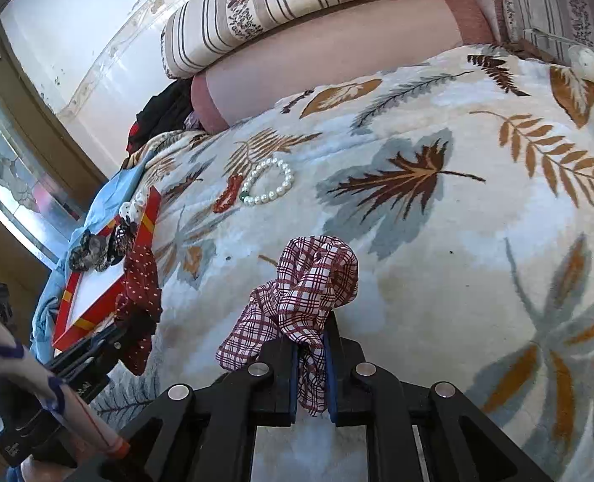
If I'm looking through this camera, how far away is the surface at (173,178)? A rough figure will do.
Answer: About 50 centimetres.
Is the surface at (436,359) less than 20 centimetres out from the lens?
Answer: yes
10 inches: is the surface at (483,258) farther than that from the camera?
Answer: no
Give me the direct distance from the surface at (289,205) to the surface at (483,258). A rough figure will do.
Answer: The distance is about 18 centimetres.
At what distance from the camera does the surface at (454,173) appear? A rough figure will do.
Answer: Maybe 18 centimetres.
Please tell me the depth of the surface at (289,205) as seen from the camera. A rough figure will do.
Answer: Around 25 centimetres.
